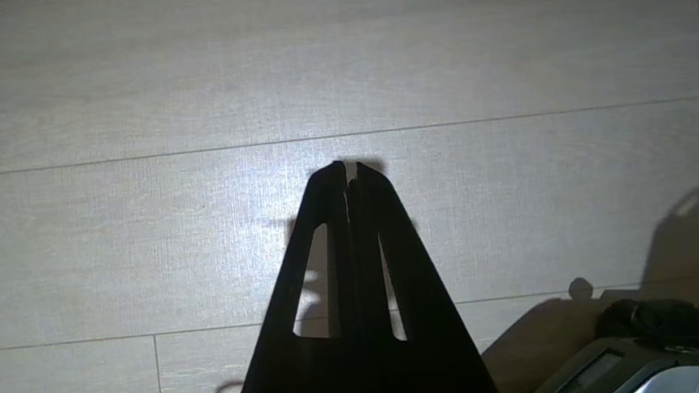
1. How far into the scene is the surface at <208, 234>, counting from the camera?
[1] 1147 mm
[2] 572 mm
2
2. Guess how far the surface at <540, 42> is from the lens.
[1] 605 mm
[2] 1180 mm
1
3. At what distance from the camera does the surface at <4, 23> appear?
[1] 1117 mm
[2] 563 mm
2
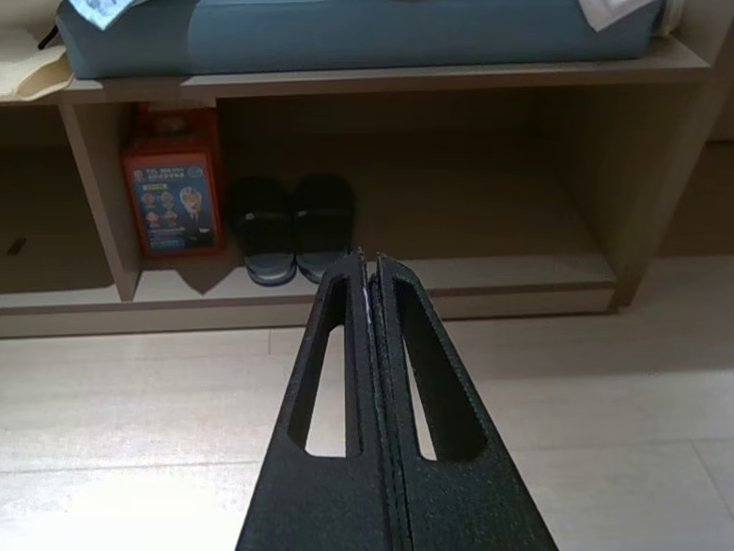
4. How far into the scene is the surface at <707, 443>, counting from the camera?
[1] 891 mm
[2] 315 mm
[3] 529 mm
1
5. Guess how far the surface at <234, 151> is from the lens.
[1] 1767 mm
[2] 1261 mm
2
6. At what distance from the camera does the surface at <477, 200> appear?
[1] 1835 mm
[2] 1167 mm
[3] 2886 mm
2
